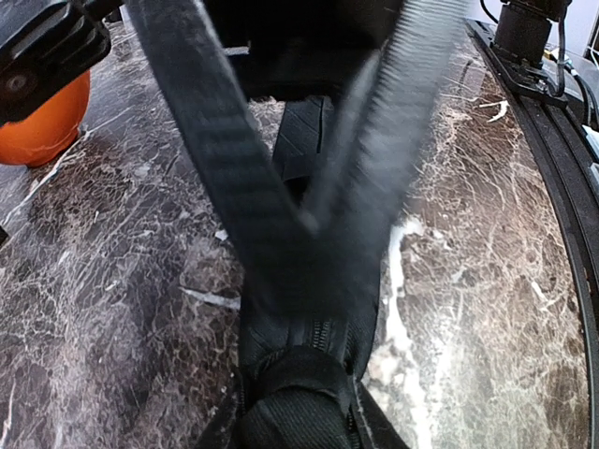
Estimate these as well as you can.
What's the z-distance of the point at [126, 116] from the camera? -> 22.3 centimetres
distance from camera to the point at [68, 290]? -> 12.6 centimetres
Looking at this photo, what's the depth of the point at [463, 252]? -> 13.1 centimetres
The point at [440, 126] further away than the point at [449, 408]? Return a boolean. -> true
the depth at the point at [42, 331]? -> 11.2 centimetres
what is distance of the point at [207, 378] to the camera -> 10.3 centimetres
